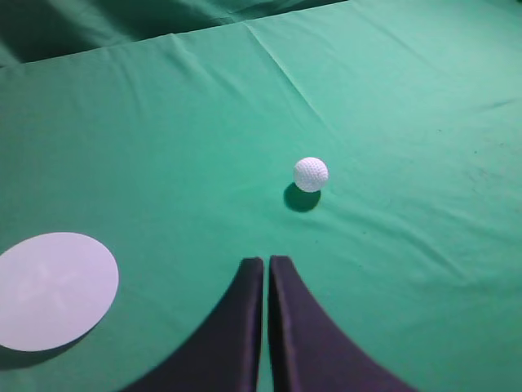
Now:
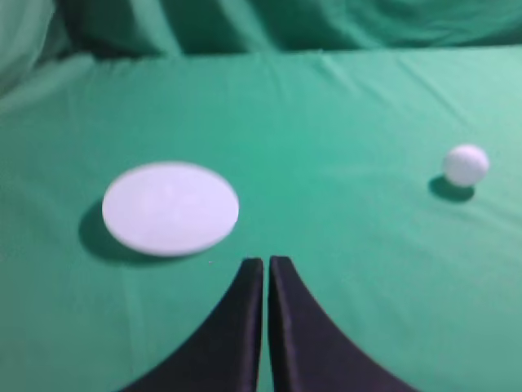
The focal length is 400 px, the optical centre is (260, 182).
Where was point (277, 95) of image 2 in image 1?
[135, 106]
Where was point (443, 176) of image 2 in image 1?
[296, 182]
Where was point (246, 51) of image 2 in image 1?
[93, 46]
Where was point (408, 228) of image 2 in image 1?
[270, 250]
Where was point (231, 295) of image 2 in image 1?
on the gripper
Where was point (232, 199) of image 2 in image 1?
[111, 261]
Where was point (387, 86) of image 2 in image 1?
[241, 74]
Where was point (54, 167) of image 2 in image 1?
out of view
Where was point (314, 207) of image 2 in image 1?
[188, 247]
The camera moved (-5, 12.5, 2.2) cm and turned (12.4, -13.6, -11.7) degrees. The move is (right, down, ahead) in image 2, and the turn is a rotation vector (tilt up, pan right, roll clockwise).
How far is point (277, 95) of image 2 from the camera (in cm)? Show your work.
Match in image 1: (135, 106)
Lens distortion: small
With the camera's turn undone = (135, 106) rotated by (-12.4, 13.6, 11.7) degrees = (243, 182)
Parallax in y = 182 - 95 = 87 px
Pixels from centre = 182 - 182 = 0 px
Depth = (focal length * move down - pixels from centre * move ahead) / parallax = (400 * 12.5 - 0 * 2.2) / 87 = (5000 - 0) / 87 = 5000 / 87 = 57.5 cm
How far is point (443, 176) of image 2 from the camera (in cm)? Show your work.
Match in image 1: (296, 182)
Lens distortion: small
With the camera's turn undone = (296, 182) rotated by (-12.4, 13.6, 11.7) degrees = (388, 290)
Parallax in y = 290 - 176 = 114 px
Pixels from centre = 290 - 182 = 108 px
Depth = (focal length * move down - pixels from centre * move ahead) / parallax = (400 * 12.5 - 108 * 2.2) / 114 = (5000 - 237.6) / 114 = 4762.4 / 114 = 41.8 cm
